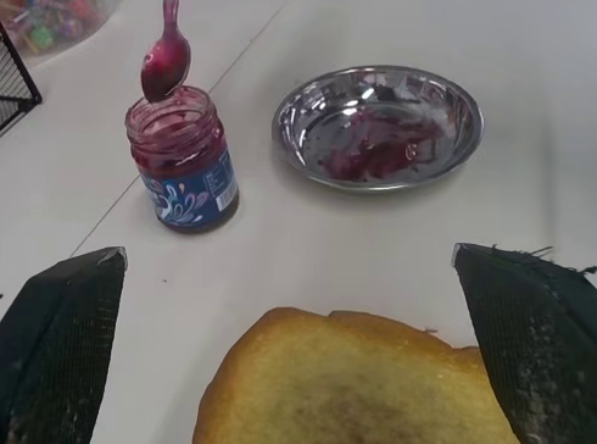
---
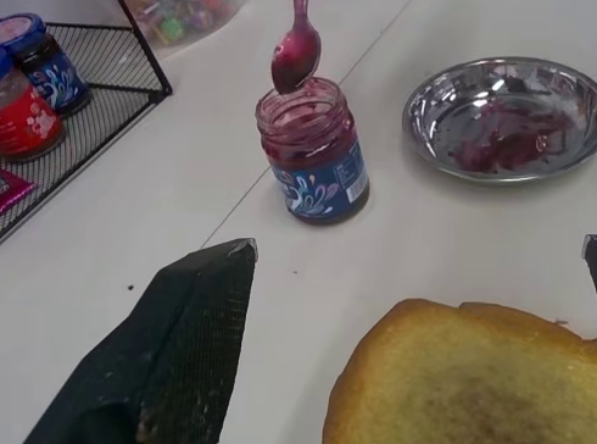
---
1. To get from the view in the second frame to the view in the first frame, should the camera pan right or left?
right
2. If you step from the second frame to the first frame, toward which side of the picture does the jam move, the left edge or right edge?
left edge
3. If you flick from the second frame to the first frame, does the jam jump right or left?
left
